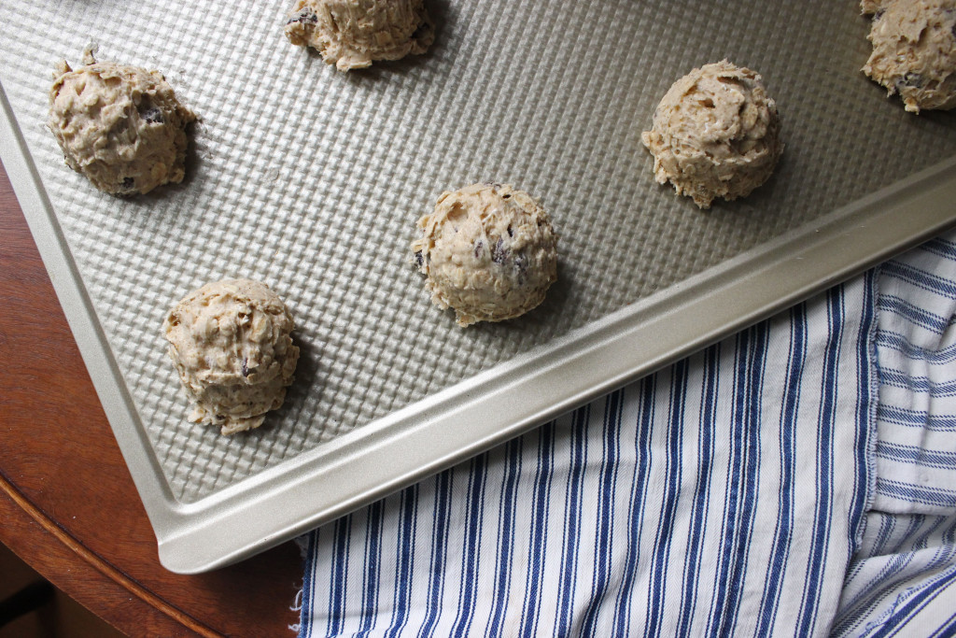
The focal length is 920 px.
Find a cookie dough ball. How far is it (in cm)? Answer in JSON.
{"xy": [231, 352], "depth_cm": 31.1}
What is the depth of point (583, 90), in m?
0.348
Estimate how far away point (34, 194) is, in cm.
32.9
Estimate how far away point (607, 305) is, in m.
0.337
